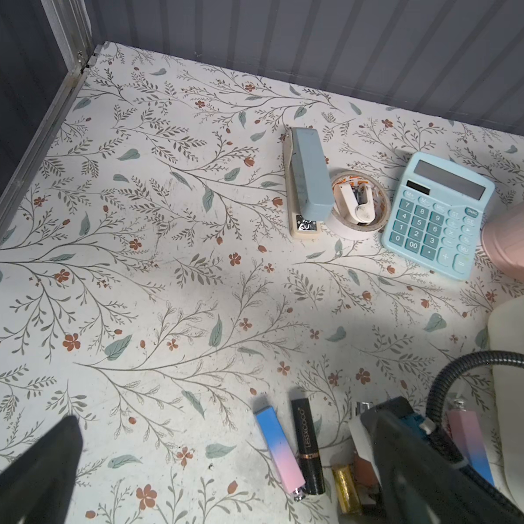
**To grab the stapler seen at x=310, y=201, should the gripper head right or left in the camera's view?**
right

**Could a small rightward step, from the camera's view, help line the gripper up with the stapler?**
yes

